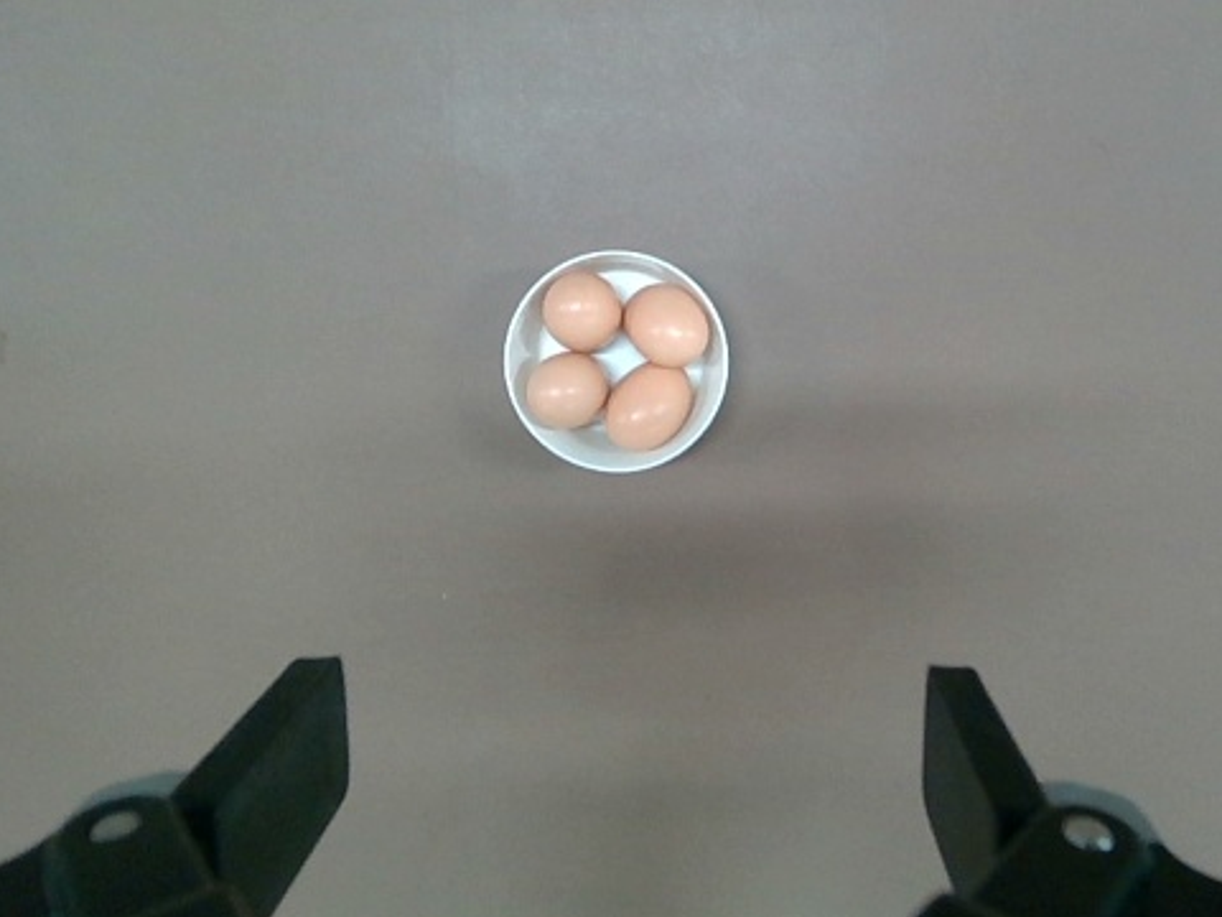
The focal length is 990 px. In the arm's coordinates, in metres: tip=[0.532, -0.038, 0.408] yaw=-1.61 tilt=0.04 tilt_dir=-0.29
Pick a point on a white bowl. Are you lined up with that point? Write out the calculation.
White bowl: pixel (627, 271)
Where the gripper would land: (676, 385)
Gap right in the image ≈ -0.027 m
Gap up in the image ≈ 0.060 m
Image right, in the arm's axes = (cos(yaw), sin(yaw)) = (cos(-1.61), sin(-1.61)) = (-0.039, -0.999)
Image up, in the arm's axes = (-sin(yaw), cos(yaw)) = (0.999, -0.039)
Move = gap right × image right + gap up × image up = -0.027 × (-0.039, -0.999) + 0.060 × (0.999, -0.039) = (0.061, 0.025) m
Target = tip + move = (0.532, -0.038) + (0.061, 0.025) = (0.593, -0.013) m
Length of the move = √(0.061² + 0.025²) = 0.066 m
Lined up (within 0.02 m)? 0.066 ≥ 0.02, so no
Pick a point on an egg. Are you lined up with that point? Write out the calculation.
Egg: pixel (647, 406)
Where the gripper would land: (676, 385)
Gap right in the image ≈ -0.016 m
Gap up in the image ≈ -0.010 m
Image right, in the arm's axes = (cos(yaw), sin(yaw)) = (cos(-1.61), sin(-1.61)) = (-0.039, -0.999)
Image up, in the arm's axes = (-sin(yaw), cos(yaw)) = (0.999, -0.039)
Move = gap right × image right + gap up × image up = -0.016 × (-0.039, -0.999) + (-0.010) × (0.999, -0.039) = (-0.009, 0.016) m
Target = tip + move = (0.532, -0.038) + (-0.009, 0.016) = (0.523, -0.022) m
Length of the move = √((-0.009)² + 0.016²) = 0.018 m
Lined up (within 0.02 m)? 0.018 < 0.02, so yes
